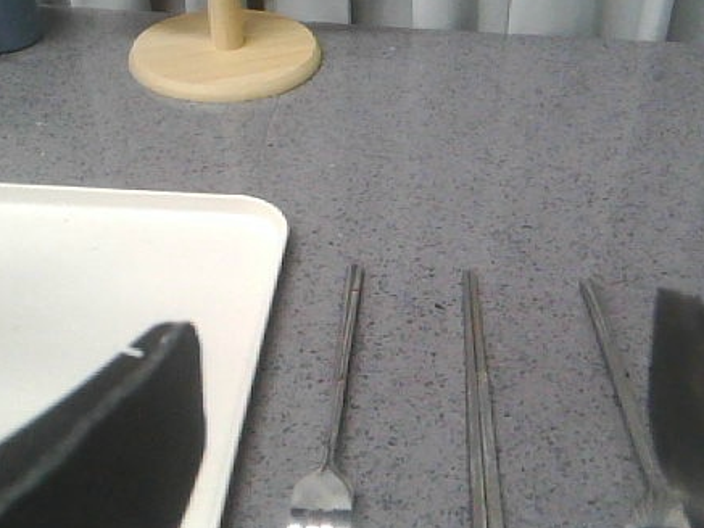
Operator: What is the fingertip distance to the spoon located at (629, 419)? Tell me briefly.
Robot: The gap from the gripper tips to the spoon located at (629, 419) is around 285 millimetres.
Operator: Is the fork located at (334, 409) less than 400 millimetres from the gripper's fingertips? Yes or no?
Robot: Yes.
Operator: I need to know whether the chopsticks located at (476, 409) is less than 100 millimetres from the hand's fingertips. Yes or no?
Robot: No.
